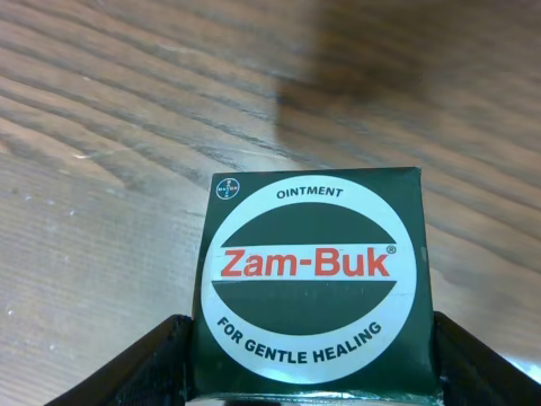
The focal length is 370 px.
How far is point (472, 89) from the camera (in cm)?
14.7
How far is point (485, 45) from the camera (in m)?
0.141
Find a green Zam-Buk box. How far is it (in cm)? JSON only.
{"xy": [313, 308], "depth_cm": 8.4}
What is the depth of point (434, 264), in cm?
17.6
